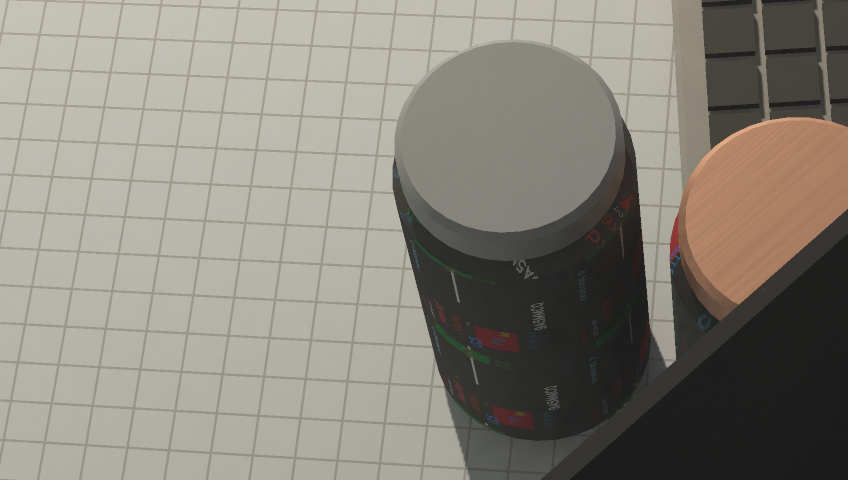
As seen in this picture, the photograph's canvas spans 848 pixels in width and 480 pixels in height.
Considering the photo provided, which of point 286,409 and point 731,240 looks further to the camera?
point 286,409

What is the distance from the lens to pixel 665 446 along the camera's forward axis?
2.116 feet

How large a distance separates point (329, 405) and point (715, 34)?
0.558 feet

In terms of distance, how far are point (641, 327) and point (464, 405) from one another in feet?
0.20

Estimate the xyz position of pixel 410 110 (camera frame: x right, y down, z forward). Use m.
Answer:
(-0.004, -0.035, 0.751)

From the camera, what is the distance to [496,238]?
73.3 cm

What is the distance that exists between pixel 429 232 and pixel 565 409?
10.1cm

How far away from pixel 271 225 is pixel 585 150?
183 mm

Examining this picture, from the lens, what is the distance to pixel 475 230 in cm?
73.4

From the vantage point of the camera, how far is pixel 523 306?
30.02 inches

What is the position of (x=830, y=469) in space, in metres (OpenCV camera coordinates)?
(0.110, 0.062, 0.760)

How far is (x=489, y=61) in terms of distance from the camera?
0.76 m

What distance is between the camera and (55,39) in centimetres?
93.7

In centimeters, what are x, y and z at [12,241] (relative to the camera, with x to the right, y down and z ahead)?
(-13.3, 0.0, 90.5)

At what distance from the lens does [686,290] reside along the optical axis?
753mm

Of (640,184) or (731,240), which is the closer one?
(731,240)

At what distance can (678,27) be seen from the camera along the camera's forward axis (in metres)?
0.90

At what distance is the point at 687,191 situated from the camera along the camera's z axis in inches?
29.41

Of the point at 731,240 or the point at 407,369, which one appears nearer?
the point at 731,240

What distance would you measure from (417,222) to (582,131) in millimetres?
51

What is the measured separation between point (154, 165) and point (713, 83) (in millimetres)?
182
